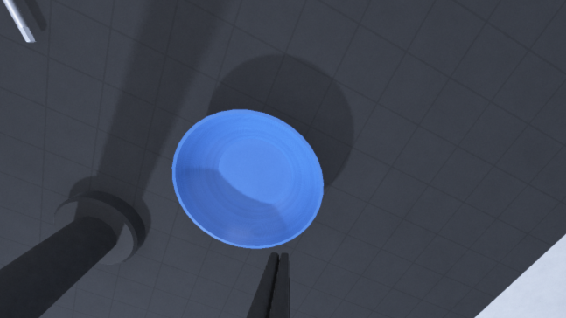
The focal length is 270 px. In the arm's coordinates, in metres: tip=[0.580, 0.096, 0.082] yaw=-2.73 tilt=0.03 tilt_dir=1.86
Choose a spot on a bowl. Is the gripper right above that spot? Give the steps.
Bowl: at (248, 178)
Going straight down, the gripper lands at: (300, 142)
Error right in the picture ≈ -0.057 m
Error up in the picture ≈ -0.046 m
Picture right, in the arm's axes = (cos(yaw), sin(yaw)) = (cos(-2.73), sin(-2.73)) = (-0.916, -0.400)
Picture up, in the arm's axes = (-sin(yaw), cos(yaw)) = (0.400, -0.916)
Move = error right · picture right + error up · picture up = -0.057 · (-0.916, -0.400) + (-0.046) · (0.400, -0.916) = (0.034, 0.065) m
Goal = tip + move = (0.580, 0.096) + (0.034, 0.065) = (0.614, 0.161) m
Distance to move = √(0.034² + 0.065²) = 0.073 m
Lined up (within 0.02 m)? 0.073 ≥ 0.02, so no
